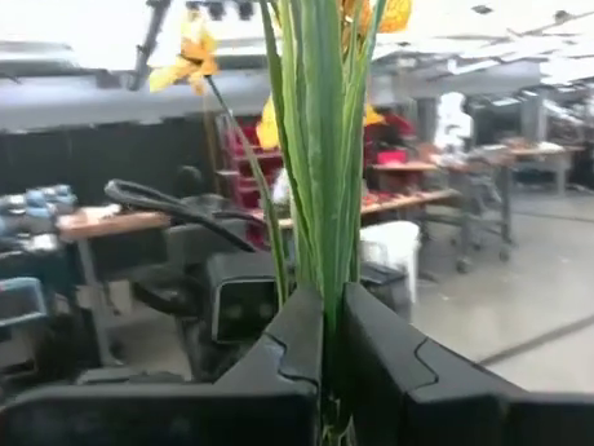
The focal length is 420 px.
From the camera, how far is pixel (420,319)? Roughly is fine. 290 cm
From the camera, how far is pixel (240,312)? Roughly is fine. 23 cm
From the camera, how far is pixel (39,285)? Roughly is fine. 221 cm
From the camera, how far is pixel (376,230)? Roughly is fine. 301 cm
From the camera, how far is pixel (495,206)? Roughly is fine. 424 cm
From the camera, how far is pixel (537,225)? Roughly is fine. 475 cm
